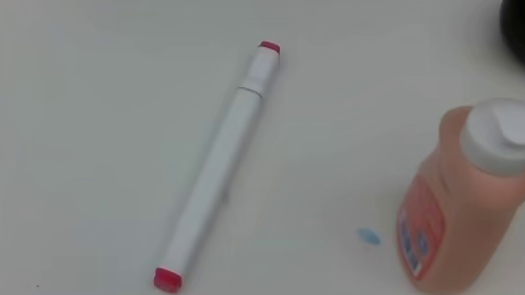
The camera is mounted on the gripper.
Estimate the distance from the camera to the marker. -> 15.5 inches
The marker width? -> 0.6 inches
